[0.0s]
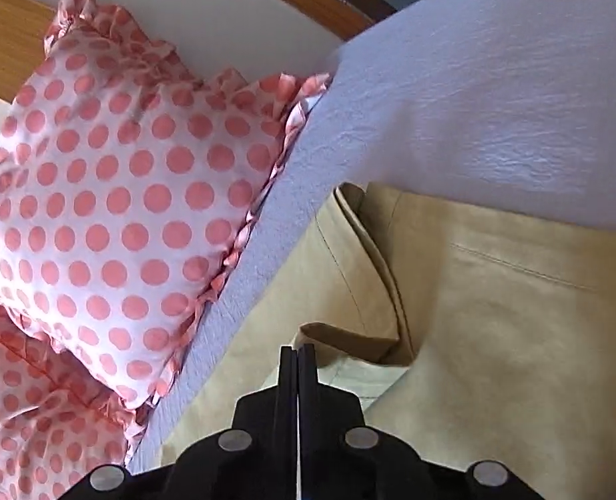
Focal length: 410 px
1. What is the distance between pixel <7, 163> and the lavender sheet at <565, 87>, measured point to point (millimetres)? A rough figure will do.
Around 573mm
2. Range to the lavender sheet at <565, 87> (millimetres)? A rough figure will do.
Around 131mm
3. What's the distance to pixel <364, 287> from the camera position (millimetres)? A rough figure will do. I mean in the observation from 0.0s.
Around 183mm
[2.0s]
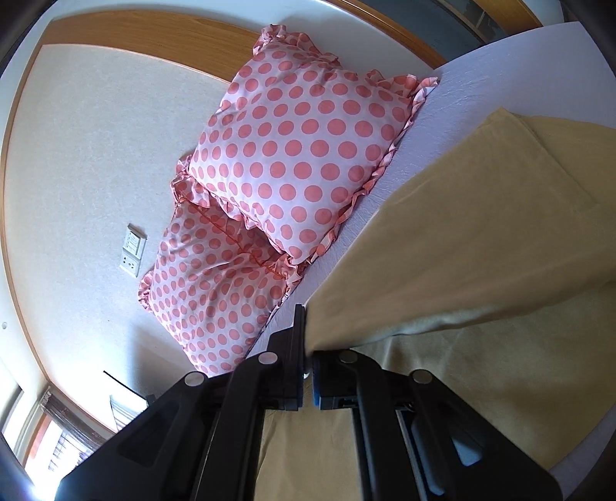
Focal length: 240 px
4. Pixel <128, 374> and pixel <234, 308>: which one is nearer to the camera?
Pixel <234, 308>
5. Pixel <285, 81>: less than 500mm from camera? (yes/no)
Yes
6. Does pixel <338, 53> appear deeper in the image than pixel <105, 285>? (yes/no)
No
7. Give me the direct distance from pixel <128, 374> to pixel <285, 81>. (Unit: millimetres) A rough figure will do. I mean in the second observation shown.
Around 1528mm
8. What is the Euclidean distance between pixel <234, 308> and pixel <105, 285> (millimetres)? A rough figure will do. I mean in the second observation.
Around 680mm
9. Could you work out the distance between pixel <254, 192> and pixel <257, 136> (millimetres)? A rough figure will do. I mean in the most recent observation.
Around 106mm
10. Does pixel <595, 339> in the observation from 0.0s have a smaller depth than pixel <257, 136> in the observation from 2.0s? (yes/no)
Yes
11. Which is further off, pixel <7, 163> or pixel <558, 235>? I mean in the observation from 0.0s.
Pixel <7, 163>
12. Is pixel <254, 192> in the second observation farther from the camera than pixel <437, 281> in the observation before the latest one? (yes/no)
Yes
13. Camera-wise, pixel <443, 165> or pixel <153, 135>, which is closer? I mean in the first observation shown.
Pixel <443, 165>
